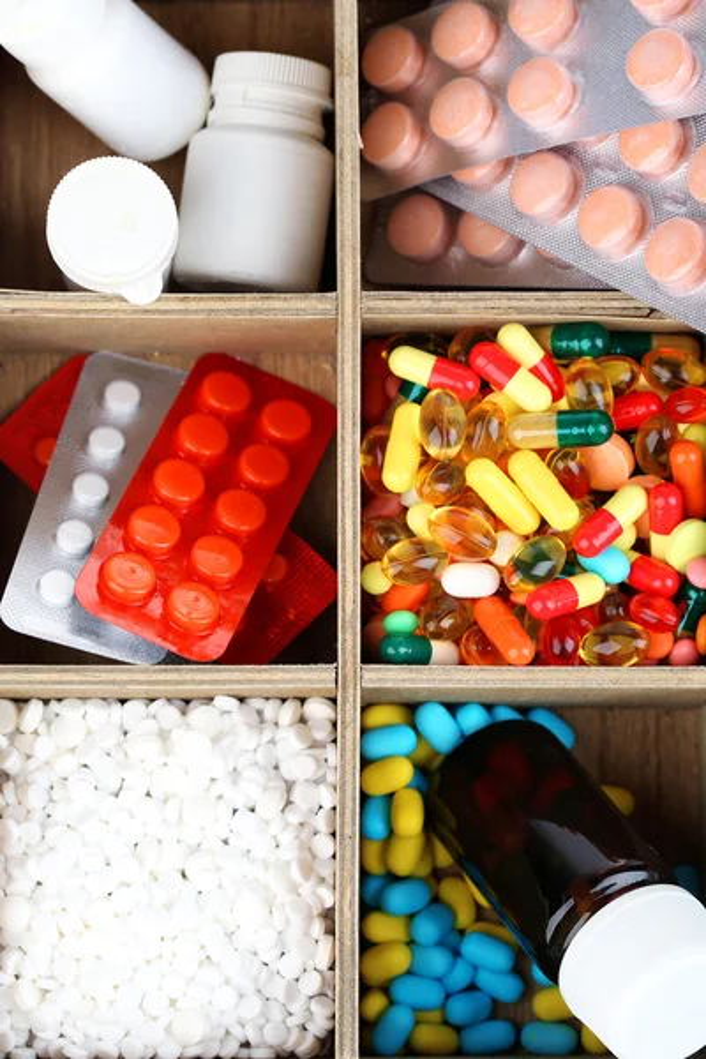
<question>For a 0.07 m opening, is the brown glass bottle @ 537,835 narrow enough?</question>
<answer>yes</answer>
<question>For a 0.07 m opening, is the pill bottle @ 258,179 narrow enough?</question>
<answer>yes</answer>
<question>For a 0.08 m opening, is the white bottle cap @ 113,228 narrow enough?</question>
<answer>yes</answer>
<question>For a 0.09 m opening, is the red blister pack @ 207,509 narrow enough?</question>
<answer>yes</answer>
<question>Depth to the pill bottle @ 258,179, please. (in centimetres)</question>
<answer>45.3</answer>
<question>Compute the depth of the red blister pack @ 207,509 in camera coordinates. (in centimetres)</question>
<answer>46.5</answer>
